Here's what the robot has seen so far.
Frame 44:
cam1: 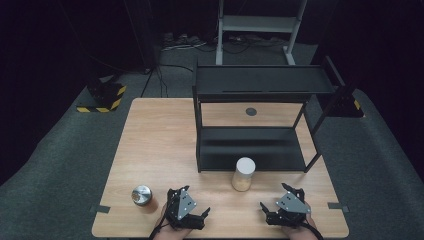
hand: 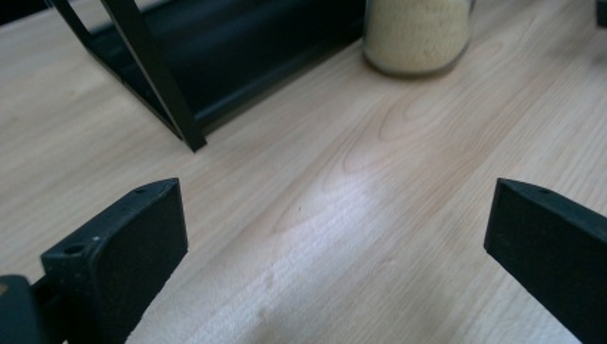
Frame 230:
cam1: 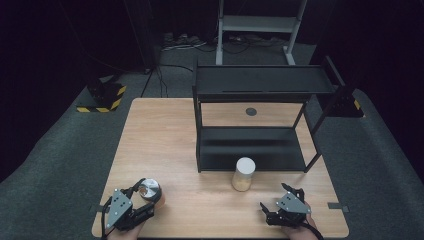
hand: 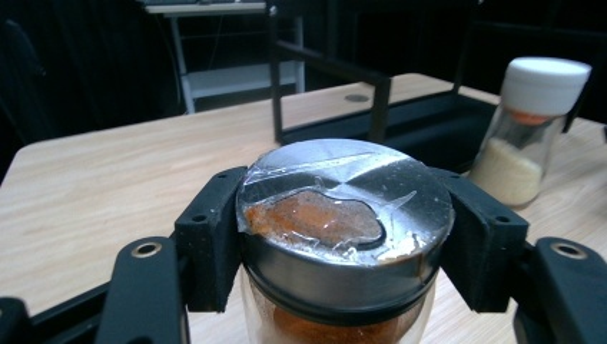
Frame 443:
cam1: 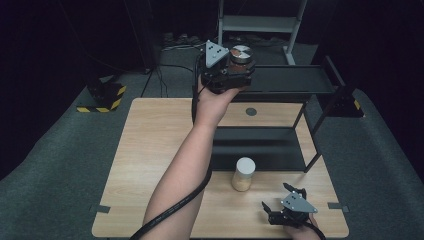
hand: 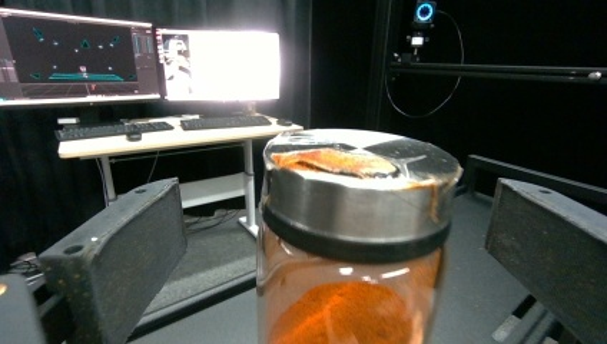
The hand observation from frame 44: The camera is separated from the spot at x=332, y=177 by 0.160 metres.
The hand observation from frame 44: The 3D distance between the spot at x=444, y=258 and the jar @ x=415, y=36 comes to 0.130 metres.
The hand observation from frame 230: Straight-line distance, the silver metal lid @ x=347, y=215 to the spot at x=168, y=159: 0.314 metres.
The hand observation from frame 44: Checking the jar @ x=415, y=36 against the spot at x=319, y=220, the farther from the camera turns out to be the jar @ x=415, y=36.
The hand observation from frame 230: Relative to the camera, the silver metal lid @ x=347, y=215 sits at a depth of 0.074 metres.
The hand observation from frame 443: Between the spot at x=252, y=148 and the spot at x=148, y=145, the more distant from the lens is the spot at x=252, y=148.
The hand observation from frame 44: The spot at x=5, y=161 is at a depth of 0.204 metres.
